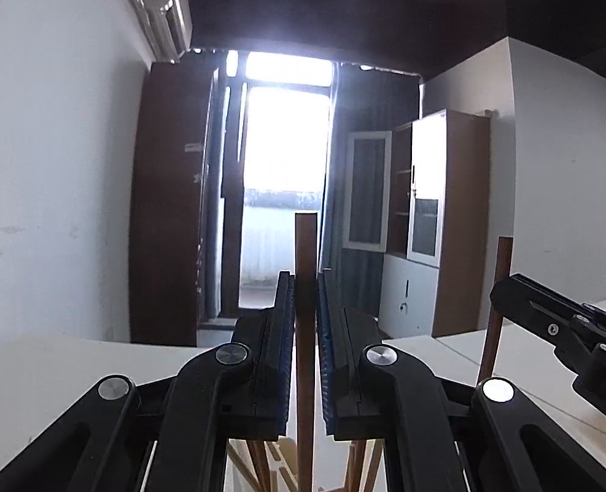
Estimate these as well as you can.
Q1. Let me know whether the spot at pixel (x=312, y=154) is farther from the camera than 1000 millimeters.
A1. yes

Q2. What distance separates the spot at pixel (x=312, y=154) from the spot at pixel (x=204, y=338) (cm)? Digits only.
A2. 183.4

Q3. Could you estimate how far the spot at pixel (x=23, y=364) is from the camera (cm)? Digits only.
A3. 61.7

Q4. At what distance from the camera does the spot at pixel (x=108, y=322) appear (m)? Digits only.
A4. 1.754

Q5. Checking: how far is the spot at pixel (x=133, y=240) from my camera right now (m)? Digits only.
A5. 2.142

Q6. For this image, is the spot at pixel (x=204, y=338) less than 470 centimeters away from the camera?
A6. yes

